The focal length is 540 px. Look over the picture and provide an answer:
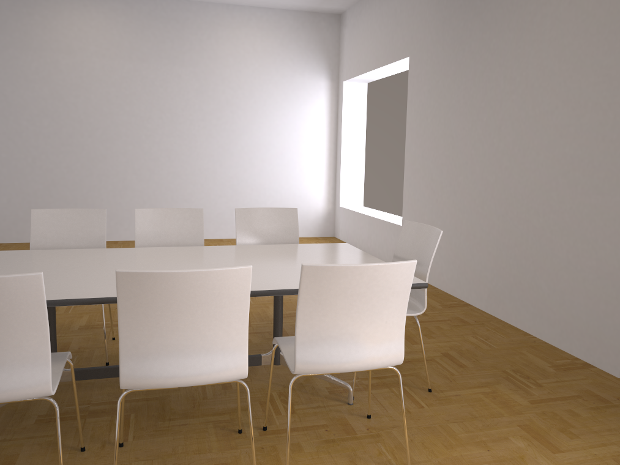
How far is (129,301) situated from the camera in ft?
6.29

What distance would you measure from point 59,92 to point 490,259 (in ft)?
20.3

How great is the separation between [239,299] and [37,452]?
1.25 meters

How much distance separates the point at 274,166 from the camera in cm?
845

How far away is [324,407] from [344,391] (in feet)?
0.79

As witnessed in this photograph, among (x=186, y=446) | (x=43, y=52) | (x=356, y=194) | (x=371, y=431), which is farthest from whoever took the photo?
(x=356, y=194)

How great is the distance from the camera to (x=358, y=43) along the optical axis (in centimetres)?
762

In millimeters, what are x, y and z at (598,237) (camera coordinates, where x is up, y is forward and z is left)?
(-33, 3503, -1866)

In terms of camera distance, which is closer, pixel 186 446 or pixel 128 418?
pixel 186 446

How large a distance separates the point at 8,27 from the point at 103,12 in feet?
4.04

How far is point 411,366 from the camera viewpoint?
3498 mm

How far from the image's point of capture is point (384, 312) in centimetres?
221

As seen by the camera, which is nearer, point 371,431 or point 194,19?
point 371,431

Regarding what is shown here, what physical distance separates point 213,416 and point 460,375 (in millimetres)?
1537

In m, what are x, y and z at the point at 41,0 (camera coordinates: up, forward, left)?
(3.14, 7.28, 3.64)

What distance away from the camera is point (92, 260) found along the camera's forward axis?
3021mm

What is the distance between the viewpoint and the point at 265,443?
254cm

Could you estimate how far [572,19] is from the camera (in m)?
3.67

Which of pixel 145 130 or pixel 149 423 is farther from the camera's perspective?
pixel 145 130

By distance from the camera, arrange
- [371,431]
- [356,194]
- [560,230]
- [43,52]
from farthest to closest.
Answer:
1. [356,194]
2. [43,52]
3. [560,230]
4. [371,431]

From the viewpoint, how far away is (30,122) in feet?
24.5

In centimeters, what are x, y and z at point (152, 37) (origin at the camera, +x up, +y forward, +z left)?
(280, 772, 226)

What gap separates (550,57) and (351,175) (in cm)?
482
